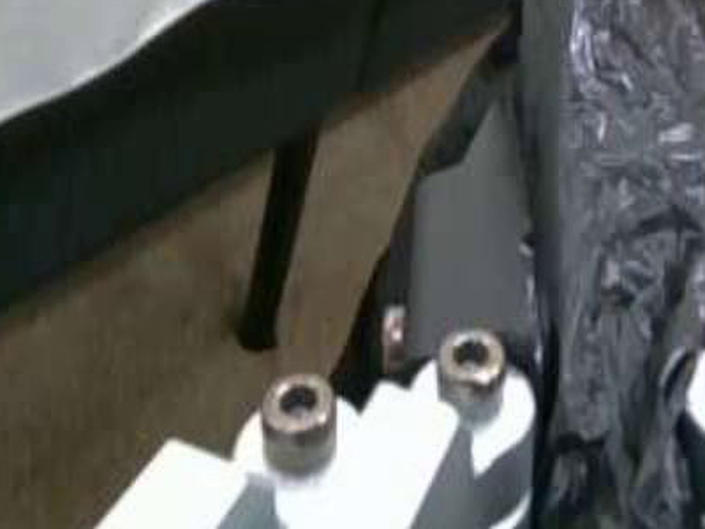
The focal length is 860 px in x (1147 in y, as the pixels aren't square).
Question: Estimate depth: the spot at pixel [152, 73]. [mm]
Answer: about 344 millimetres

Question: The spot at pixel [467, 387] is how far from the spot at pixel [152, 73]? [mm]
Answer: about 278 millimetres

Question: Are the camera and the spot at pixel [230, 376] more than 830 millimetres apart? True or false?
Answer: false

Question: i need the depth for the spot at pixel [13, 159]
[mm]
Answer: about 312 millimetres

Question: Next: the spot at pixel [467, 387] or the spot at pixel [289, 196], which is closer to the camera?
Answer: the spot at pixel [467, 387]

Question: The spot at pixel [577, 186] and the spot at pixel [222, 136]: which one is nearer to the camera?
Answer: the spot at pixel [577, 186]

Question: How far from the spot at pixel [230, 376] is the spot at pixel [577, 186]? [mm]
Answer: about 527 millimetres

Question: how far the spot at pixel [289, 196] from the spot at pixel [13, 159]
[mm]
Answer: about 264 millimetres

